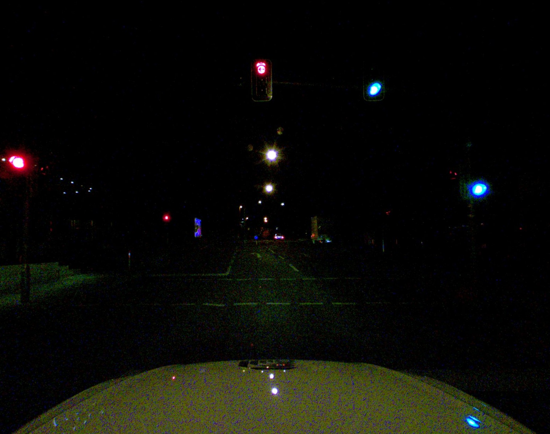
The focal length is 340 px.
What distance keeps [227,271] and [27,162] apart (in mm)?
7782

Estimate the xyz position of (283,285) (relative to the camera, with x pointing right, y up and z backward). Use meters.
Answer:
(0.25, -1.97, -10.05)

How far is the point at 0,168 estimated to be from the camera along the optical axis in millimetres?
8465

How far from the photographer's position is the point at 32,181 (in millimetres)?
7674

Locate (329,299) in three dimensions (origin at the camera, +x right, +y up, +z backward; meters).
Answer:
(1.22, -1.84, -7.73)

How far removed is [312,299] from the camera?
7.78 metres

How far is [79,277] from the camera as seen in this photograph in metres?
11.1

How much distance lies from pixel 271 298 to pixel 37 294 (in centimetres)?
569

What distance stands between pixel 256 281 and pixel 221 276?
1711 millimetres

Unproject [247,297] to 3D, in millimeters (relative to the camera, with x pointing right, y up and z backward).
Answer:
(-641, -1871, -7988)

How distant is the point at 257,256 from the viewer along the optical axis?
2098 cm

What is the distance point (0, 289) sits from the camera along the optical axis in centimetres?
839

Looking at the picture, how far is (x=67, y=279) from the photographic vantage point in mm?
10638

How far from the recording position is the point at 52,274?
10493 mm

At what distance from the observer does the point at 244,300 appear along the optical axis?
296 inches
